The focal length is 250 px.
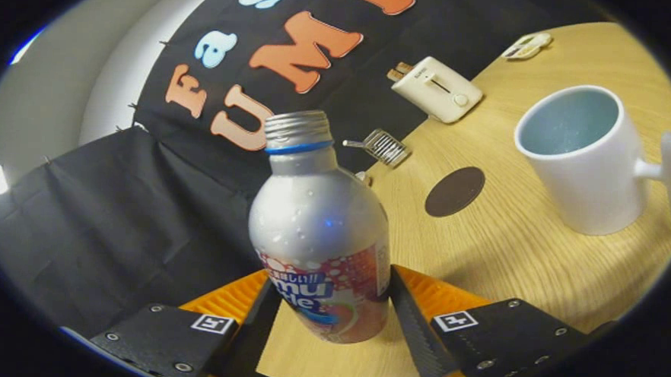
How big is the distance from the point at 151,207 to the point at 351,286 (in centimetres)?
120.0

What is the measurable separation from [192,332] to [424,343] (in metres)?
0.082

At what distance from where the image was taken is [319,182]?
9.9cm

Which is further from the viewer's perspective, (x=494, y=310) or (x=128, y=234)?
(x=128, y=234)

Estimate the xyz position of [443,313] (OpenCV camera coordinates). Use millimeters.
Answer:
(46, 61, 86)

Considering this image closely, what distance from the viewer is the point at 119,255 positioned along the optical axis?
0.717 metres

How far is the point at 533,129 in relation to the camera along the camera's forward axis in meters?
0.106

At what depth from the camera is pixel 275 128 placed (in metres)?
0.096

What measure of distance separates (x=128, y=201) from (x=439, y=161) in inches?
49.14

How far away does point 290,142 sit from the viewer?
9.5 cm

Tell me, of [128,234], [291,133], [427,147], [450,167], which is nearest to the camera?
[291,133]

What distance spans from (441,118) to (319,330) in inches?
18.25

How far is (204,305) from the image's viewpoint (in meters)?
0.090

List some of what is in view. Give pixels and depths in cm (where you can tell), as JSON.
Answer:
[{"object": "silver metal bottle", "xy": [320, 225], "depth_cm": 9.3}, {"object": "cream toaster", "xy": [438, 88], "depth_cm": 40.5}, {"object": "dark round coaster", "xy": [455, 191]}, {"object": "wooden table", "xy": [517, 256]}, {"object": "white cup", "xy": [583, 153]}]

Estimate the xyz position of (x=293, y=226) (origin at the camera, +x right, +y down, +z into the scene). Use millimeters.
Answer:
(-16, 17, 94)

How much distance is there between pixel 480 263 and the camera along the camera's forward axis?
0.169 metres

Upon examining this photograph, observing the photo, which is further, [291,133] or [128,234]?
[128,234]

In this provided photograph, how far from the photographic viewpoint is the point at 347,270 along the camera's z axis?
100 mm
